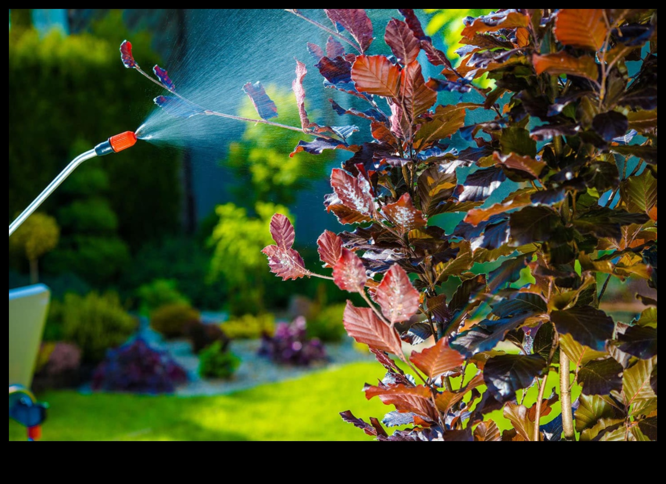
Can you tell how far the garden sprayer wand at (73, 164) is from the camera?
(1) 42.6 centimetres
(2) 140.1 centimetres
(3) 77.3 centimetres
2
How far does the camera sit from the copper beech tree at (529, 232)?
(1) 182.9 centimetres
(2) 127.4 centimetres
2
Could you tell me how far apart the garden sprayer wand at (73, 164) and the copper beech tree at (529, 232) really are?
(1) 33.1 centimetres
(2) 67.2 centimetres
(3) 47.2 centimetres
2
